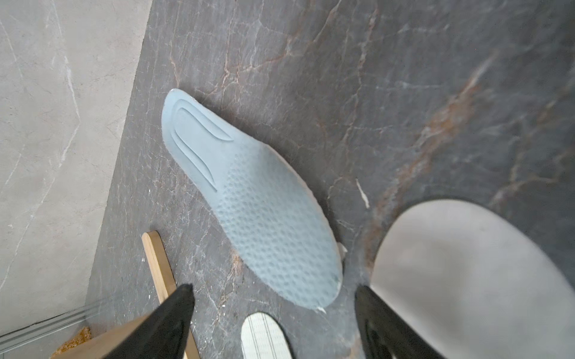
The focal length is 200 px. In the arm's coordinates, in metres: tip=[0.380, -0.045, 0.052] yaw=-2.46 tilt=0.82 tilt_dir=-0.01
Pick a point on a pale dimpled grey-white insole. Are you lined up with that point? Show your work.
Pale dimpled grey-white insole: pixel (300, 257)
Where the gripper would land if it went straight down: (315, 270)
Offset right in the picture: about -0.011 m
Offset up in the picture: about 0.005 m
Picture right, in the arm's axes = (cos(yaw), sin(yaw)) = (cos(-2.46), sin(-2.46)) = (-0.777, -0.630)
Picture up, in the arm's axes = (-sin(yaw), cos(yaw)) = (0.630, -0.777)
Move = offset right * picture right + offset up * picture up = -0.011 * (-0.777, -0.630) + 0.005 * (0.630, -0.777) = (0.012, 0.003) m
Target = tip + move = (0.380, -0.045) + (0.012, 0.003) = (0.392, -0.042) m
Length of the move = sqrt(0.012^2 + 0.003^2) = 0.012 m
Lined up (within 0.02 m)? 0.012 < 0.02, so yes
